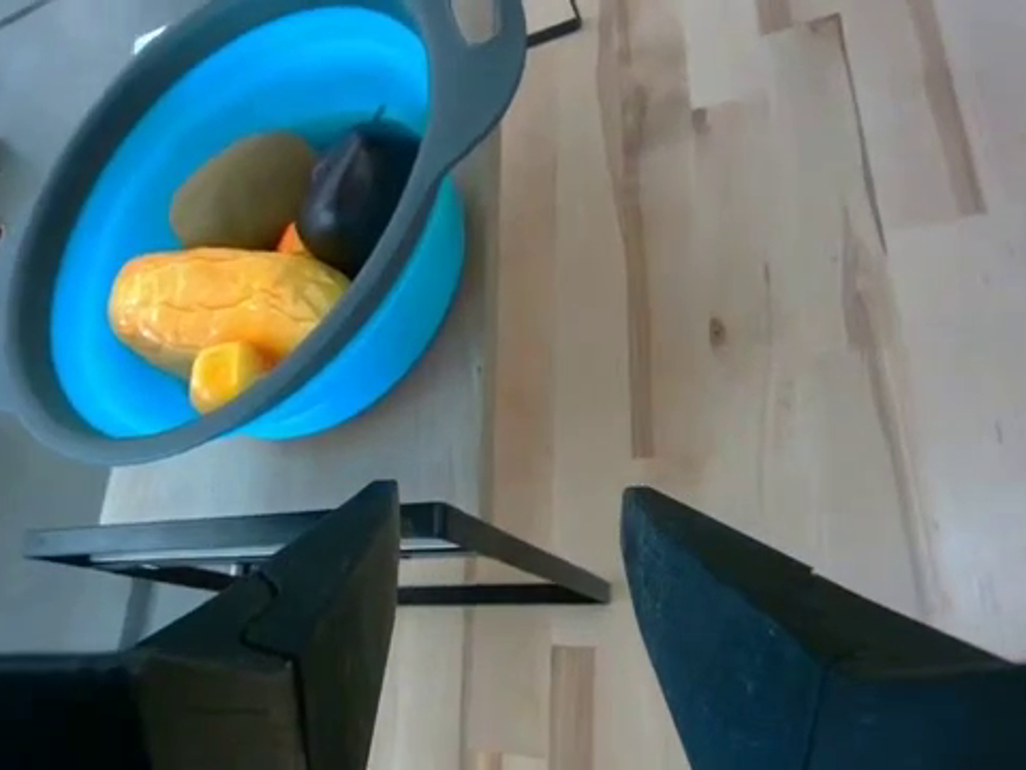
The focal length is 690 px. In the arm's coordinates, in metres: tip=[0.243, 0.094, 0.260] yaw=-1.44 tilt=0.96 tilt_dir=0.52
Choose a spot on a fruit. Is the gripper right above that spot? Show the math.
Fruit: at (364, 170)
Spot straight below the gripper: (743, 682)
Gap right in the image ≈ -0.067 m
Gap up in the image ≈ 0.149 m
Image right, in the arm's axes = (cos(yaw), sin(yaw)) = (cos(-1.44), sin(-1.44)) = (0.130, -0.991)
Image up, in the arm's axes = (-sin(yaw), cos(yaw)) = (0.991, 0.130)
Move = gap right * image right + gap up * image up = -0.067 * (0.130, -0.991) + 0.149 * (0.991, 0.130) = (0.139, 0.086) m
Target = tip + move = (0.243, 0.094) + (0.139, 0.086) = (0.382, 0.180) m
Distance to move = sqrt(0.139^2 + 0.086^2) = 0.163 m
Lined up (within 0.02 m)? 0.163 >= 0.02, so no
